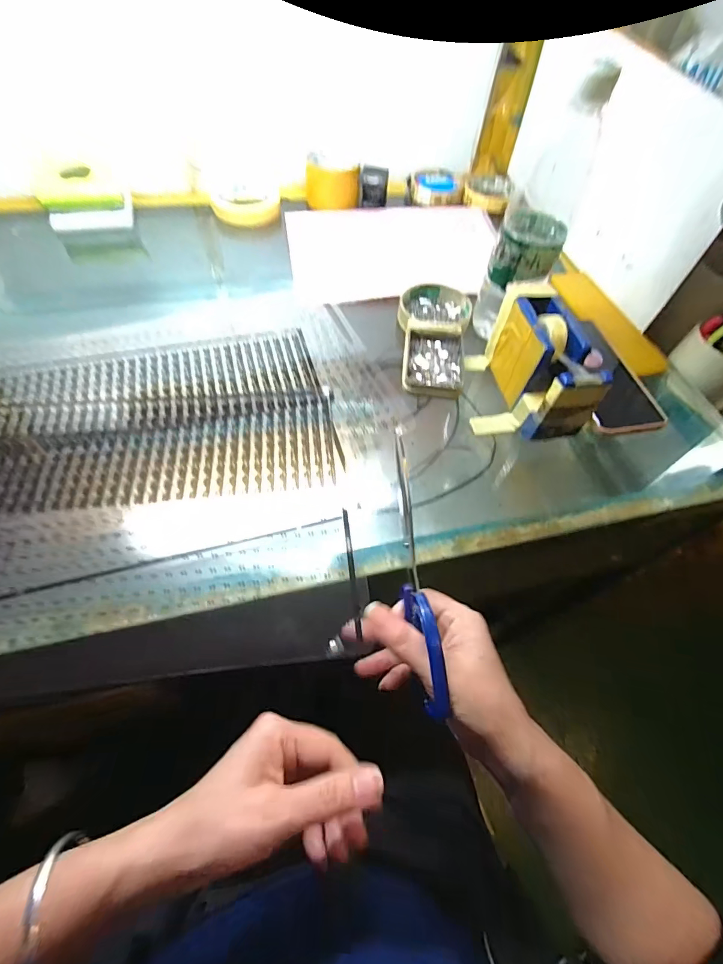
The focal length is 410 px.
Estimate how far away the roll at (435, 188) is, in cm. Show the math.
Endpoints: (409, 188), (462, 188)
Real span ≈ 8.4 cm
Span in the image = 462 - 409 = 53 px
Depth = focal length · real span / span in the image = 410 · 8.4 / 53 = 65.0 cm
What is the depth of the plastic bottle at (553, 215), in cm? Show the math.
Endpoints: (595, 60), (488, 336)
Real span ≈ 27.8 cm
Span in the image = √((595 - 488)² + (336 - 60)²) = 296 px
Depth = focal length · real span / span in the image = 410 · 27.8 / 296 = 38.5 cm
